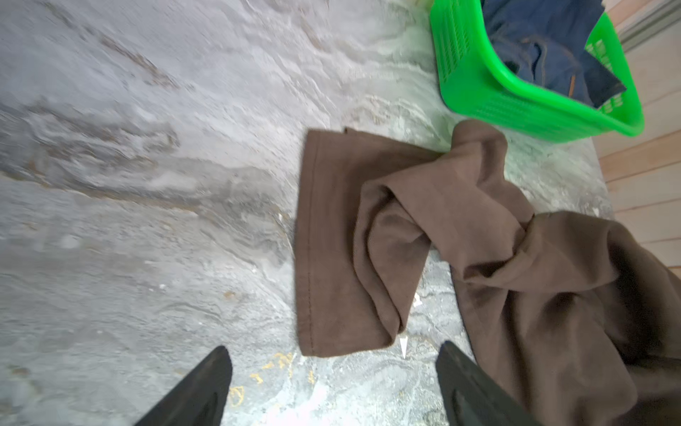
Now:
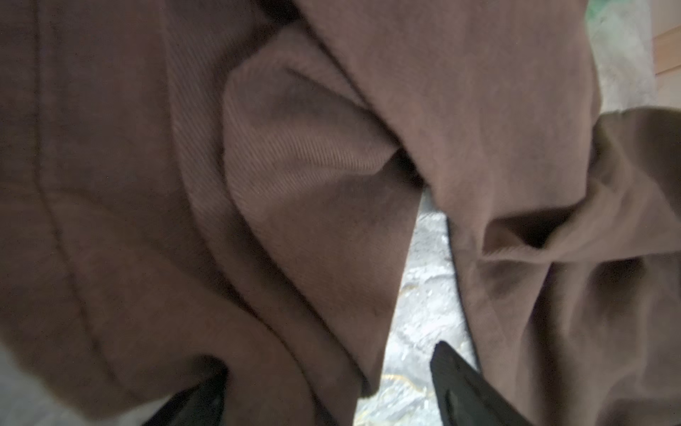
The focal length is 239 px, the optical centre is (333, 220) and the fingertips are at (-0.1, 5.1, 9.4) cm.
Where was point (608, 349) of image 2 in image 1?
[552, 346]
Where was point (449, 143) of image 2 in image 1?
[444, 232]
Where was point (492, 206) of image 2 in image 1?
[466, 258]
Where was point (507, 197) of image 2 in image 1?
[474, 255]
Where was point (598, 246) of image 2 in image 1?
[524, 281]
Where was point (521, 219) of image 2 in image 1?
[482, 266]
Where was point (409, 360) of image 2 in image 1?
[432, 332]
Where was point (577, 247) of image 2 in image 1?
[510, 279]
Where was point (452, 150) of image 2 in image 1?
[445, 235]
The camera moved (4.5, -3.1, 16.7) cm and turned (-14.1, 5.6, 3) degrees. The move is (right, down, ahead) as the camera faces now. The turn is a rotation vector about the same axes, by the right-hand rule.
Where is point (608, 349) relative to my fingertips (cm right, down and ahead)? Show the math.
In image 1: (552, 346)
Lens distortion: small
Without the rotation = (552, 346) rotated by (14.1, -5.6, -3) degrees = (501, 263)
Parallax in x = 501 - 608 = -107 px
Pixels from centre = 501 - 333 = 168 px
Depth = (focal length * move right - pixels from centre * move ahead) / parallax = (239 * 4.5 - 168 * 16.7) / (-107) = (1075.5 - 2805.6) / (-107) = -1730.1 / (-107) = 16.2 cm
Right of the camera ~ 18.7 cm
Down from the camera ~ 8.2 cm
From the fingertips = (right, down, depth) - fingertips = (18.7, 8.2, 16.2) - (-0.1, 5.1, 9.4) = (18.8, 3.1, 6.8) cm
Would the fingertips close on that exact spot? no
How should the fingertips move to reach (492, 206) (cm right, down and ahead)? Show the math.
In image 1: (466, 258)
Lens distortion: small
Without the rotation = (466, 258) rotated by (14.1, -5.6, -3) degrees = (436, 192)
Parallax in x = 436 - 492 = -56 px
Pixels from centre = 436 - 333 = 103 px
Depth = (focal length * move right - pixels from centre * move ahead) / parallax = (239 * 4.5 - 103 * 16.7) / (-56) = (1075.5 - 1720.1) / (-56) = -644.6 / (-56) = 11.5 cm
Right of the camera = (x - centre x) * depth / focal length = (492 - 333) * 11.5 / 239 = 7.7 cm
Down from the camera = (y - centre y) * depth / focal length = (206 - 220) * 11.5 / 239 = -0.7 cm
From the fingertips = (right, down, depth) - fingertips = (7.7, -0.7, 11.5) - (-0.1, 5.1, 9.4) = (7.8, -5.8, 2.1) cm
Would the fingertips close on that exact spot? no
